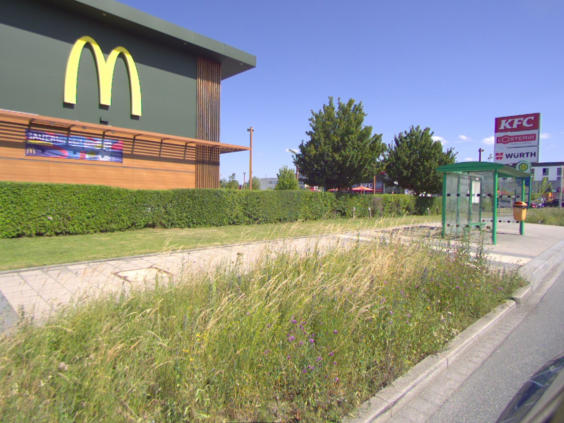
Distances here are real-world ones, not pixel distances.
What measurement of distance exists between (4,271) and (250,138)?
19109 mm

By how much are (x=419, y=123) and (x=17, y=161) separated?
25.1m

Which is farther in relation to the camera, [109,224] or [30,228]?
[109,224]

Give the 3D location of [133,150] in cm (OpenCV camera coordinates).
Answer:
(-729, -287, 1672)

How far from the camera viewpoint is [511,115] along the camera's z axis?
82.7 metres

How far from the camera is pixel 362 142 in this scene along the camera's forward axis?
60.4ft

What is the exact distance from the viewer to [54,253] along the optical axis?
7.02m

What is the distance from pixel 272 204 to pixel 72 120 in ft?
29.5

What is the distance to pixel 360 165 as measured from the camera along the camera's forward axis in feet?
59.5

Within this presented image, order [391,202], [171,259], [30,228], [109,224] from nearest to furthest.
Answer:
1. [171,259]
2. [30,228]
3. [109,224]
4. [391,202]

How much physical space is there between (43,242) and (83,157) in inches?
321

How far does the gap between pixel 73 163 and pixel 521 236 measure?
18.3m

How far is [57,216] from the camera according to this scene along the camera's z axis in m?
9.27

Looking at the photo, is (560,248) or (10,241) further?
(560,248)

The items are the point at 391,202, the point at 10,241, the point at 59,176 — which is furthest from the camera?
the point at 391,202

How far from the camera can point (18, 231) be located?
8.69m

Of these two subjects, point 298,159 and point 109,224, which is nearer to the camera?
point 109,224

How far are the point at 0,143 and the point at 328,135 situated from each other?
1540 centimetres

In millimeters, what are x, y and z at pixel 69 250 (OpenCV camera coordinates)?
(-4663, 816, 7390)

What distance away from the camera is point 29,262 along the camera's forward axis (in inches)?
238

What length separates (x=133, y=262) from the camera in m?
6.53

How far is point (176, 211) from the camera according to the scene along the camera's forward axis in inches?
471

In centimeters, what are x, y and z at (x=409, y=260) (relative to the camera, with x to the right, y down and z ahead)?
(203, 76, 578)
